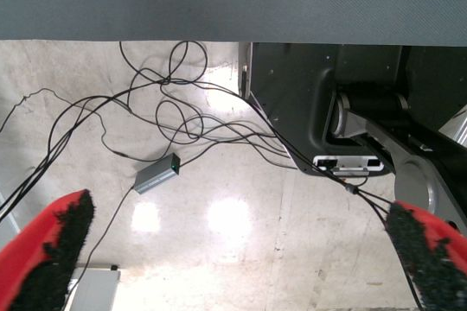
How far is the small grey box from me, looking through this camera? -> 1.38 metres, roughly.
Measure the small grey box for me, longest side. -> It's 0.22 metres long.
